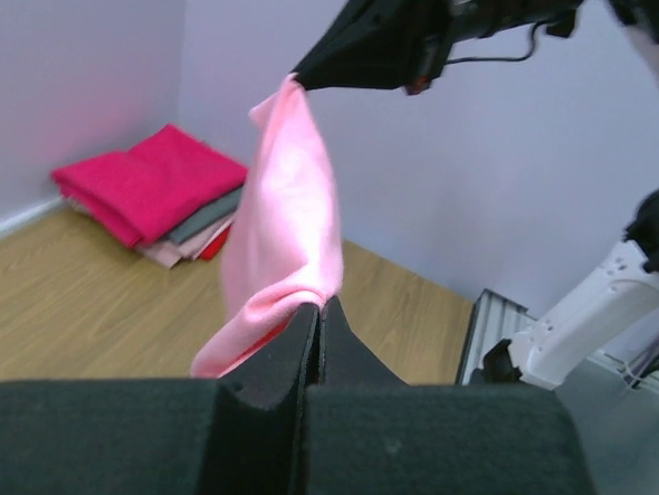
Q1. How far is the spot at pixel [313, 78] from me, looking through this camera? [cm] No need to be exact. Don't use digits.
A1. thirty-one centimetres

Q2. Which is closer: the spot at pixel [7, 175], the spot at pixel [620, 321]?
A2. the spot at pixel [620, 321]

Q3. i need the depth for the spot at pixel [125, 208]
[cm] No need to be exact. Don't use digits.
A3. sixty-seven centimetres

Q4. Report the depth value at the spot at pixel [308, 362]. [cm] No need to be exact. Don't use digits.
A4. nine centimetres

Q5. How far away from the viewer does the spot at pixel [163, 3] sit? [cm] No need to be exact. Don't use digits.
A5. seventy-seven centimetres

